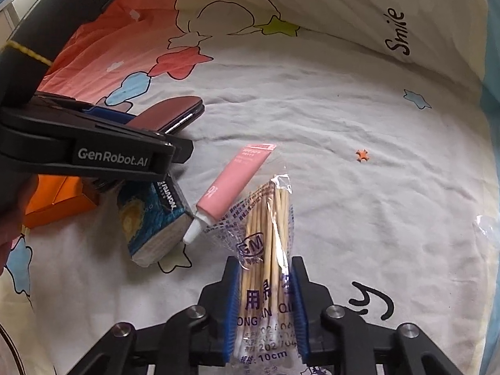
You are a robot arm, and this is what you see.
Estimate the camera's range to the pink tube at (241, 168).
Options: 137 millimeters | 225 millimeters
137 millimeters
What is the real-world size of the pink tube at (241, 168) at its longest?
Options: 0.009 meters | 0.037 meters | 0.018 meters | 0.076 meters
0.076 meters
